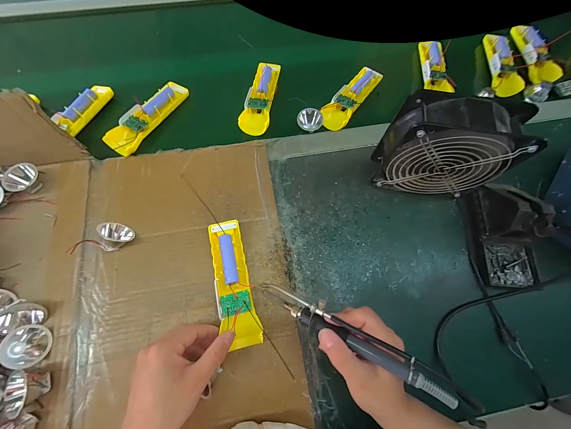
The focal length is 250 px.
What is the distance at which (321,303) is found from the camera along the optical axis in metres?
0.251

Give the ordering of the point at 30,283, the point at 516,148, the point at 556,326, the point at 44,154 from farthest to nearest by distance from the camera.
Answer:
the point at 556,326, the point at 44,154, the point at 30,283, the point at 516,148

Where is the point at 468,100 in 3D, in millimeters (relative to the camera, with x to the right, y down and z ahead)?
(189, -118, 258)

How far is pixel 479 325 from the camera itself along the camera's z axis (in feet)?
1.116

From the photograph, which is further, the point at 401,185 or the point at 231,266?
the point at 401,185

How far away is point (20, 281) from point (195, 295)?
0.716ft

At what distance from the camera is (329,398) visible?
301 mm

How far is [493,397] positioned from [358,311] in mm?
249

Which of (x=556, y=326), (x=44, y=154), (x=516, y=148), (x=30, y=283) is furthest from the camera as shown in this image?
(x=556, y=326)

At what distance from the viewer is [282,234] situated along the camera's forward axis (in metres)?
0.363

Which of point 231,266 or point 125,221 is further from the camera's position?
point 125,221

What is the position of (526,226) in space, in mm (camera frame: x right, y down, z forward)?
(283, 14, 293)

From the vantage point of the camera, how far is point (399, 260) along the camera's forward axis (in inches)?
14.11

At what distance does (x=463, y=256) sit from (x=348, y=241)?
0.162 m

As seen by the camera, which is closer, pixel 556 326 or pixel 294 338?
pixel 294 338

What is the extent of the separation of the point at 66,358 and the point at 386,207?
0.453 meters

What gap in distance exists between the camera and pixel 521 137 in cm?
25.1

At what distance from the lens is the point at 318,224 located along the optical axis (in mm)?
375

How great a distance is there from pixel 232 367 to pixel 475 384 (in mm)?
328

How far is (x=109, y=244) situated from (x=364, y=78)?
1.524 ft

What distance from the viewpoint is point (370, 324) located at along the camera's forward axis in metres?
0.242

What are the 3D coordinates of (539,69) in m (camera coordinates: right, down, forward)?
(0.406, -0.232, 0.398)

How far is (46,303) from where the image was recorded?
0.308 meters
